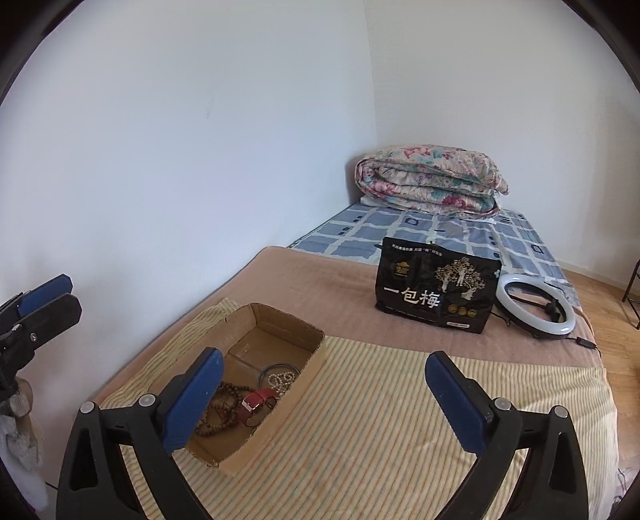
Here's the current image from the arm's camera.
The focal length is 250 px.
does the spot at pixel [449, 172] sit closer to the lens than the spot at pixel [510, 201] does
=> Yes.
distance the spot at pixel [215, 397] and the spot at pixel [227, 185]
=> Approximately 19.3 inches.
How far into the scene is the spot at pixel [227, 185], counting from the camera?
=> Approximately 22.1 inches.
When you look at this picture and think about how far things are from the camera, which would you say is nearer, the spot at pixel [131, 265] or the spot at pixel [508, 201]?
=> The spot at pixel [131, 265].
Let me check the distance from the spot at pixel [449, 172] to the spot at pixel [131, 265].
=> Approximately 45.7 inches.
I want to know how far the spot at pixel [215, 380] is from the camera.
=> Approximately 3.8 inches.
